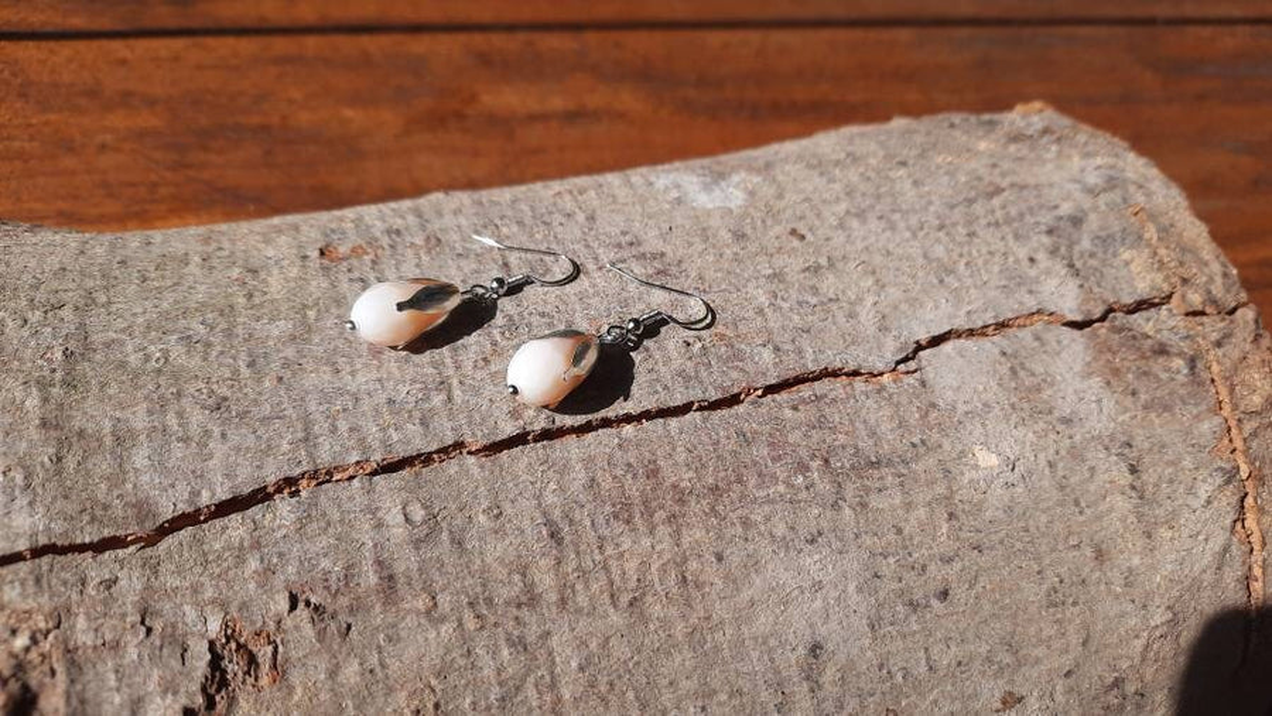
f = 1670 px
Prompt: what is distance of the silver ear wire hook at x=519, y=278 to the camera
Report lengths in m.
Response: 0.285 m or so.

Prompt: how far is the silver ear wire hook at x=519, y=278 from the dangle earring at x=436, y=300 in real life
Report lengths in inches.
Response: It's about 0.7 in.

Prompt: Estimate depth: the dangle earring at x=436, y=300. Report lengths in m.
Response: Somewhere near 0.272 m.

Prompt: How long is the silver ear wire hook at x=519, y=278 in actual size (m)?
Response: Looks like 0.020 m.

